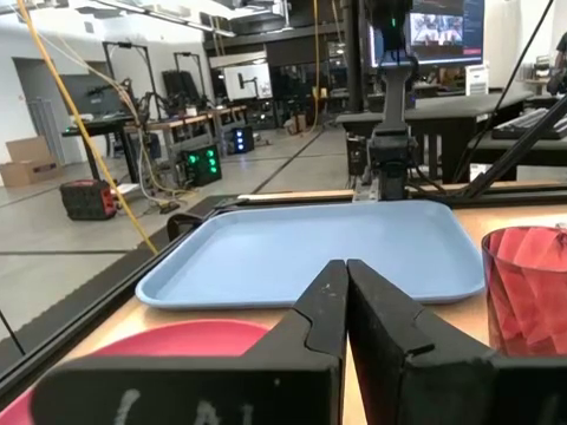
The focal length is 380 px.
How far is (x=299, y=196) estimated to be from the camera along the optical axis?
86.6 cm

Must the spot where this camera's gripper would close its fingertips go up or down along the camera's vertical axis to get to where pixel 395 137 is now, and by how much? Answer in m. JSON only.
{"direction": "up", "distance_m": 0.164}

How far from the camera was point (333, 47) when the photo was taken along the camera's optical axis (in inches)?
219.39

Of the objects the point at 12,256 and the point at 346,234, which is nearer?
the point at 346,234

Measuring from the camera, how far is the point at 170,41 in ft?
19.444

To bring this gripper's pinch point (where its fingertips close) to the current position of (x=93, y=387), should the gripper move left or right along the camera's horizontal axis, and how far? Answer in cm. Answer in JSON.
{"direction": "left", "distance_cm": 3.7}

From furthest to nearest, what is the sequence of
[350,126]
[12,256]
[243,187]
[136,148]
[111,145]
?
1. [111,145]
2. [136,148]
3. [243,187]
4. [12,256]
5. [350,126]

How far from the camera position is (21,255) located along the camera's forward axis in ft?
11.021

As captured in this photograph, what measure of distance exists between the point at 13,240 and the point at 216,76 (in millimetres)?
3469

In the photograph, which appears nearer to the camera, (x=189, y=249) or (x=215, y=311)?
(x=215, y=311)

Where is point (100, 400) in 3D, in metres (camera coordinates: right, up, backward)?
(-0.018, -0.018, -0.038)

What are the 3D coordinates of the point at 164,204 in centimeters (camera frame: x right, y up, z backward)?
(-126.6, 8.2, -422.0)

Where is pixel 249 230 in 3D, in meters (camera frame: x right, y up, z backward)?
(-0.062, -0.035, -0.733)

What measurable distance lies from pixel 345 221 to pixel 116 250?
2.915 metres

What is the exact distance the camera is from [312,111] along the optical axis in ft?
19.530

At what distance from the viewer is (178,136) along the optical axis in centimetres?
547.2

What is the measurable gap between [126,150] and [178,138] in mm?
900

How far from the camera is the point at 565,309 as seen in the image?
9.89 inches

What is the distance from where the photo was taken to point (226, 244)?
68.1 cm

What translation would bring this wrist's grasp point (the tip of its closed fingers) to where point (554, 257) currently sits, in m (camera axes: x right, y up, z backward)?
(0.214, -0.019, -0.200)

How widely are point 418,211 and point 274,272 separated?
31.1cm

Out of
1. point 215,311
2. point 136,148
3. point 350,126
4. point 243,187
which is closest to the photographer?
point 215,311

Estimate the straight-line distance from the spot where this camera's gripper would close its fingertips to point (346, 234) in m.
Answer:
0.554

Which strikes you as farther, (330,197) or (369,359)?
(330,197)

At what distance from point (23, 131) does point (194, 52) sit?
2.724 meters

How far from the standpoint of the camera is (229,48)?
5.922 meters

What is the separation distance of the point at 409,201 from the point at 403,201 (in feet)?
0.038
